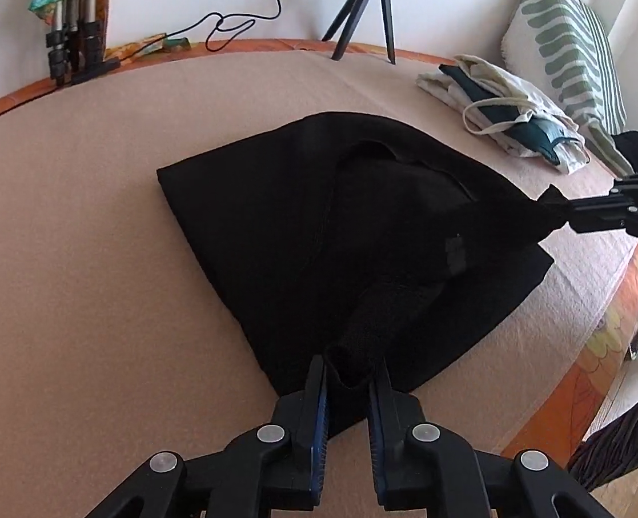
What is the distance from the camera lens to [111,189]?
0.702 feet

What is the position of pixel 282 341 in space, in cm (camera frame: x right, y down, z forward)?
(-1.7, 3.8, 15.8)

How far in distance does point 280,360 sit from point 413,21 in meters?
0.759

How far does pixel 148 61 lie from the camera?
0.375m

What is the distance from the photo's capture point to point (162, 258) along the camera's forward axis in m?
0.187

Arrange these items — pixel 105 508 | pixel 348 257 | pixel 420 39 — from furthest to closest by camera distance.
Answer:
pixel 420 39, pixel 348 257, pixel 105 508

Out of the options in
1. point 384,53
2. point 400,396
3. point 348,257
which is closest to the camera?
point 400,396

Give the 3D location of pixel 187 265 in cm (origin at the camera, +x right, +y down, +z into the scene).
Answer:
(-7.3, 0.3, 18.7)

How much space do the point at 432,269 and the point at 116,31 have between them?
526 millimetres

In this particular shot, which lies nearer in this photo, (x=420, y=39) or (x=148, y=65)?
(x=148, y=65)

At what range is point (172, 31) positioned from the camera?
419 millimetres

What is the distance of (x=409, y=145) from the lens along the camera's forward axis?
24.2 centimetres

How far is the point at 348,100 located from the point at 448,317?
0.928ft

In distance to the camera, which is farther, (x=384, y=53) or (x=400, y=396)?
(x=384, y=53)

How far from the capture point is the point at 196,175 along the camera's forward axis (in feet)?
0.714

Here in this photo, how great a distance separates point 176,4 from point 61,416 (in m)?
0.528

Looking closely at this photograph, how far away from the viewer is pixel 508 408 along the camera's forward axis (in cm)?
16.1

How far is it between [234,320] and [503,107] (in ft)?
1.355

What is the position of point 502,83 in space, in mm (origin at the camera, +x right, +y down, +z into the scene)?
(243, -243, 388)

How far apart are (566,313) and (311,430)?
9.28 inches

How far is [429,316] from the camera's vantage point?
184 mm

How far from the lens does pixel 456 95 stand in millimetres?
415
